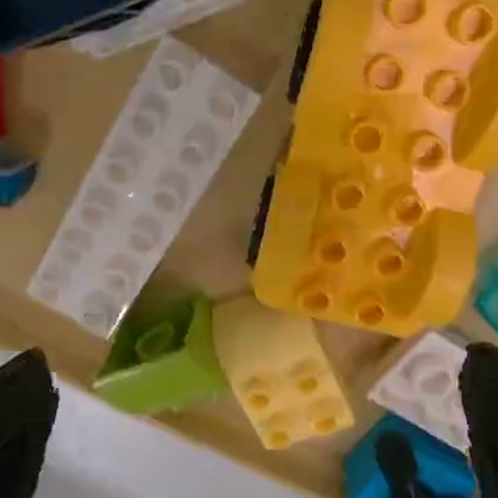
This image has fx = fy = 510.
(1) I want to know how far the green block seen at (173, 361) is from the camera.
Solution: The camera is 153 millimetres from the green block seen at (173, 361).
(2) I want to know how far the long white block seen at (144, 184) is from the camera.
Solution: The camera is 155 millimetres from the long white block seen at (144, 184).
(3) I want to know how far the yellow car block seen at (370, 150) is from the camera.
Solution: The camera is 126 millimetres from the yellow car block seen at (370, 150).
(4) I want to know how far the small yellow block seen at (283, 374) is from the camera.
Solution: The camera is 162 millimetres from the small yellow block seen at (283, 374).
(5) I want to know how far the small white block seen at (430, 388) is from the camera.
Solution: The camera is 172 millimetres from the small white block seen at (430, 388).
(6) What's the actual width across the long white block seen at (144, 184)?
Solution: Maybe 32 millimetres.
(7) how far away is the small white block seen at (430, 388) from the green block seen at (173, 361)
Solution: About 87 millimetres.
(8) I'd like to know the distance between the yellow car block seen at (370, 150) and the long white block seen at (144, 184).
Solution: Around 69 millimetres.
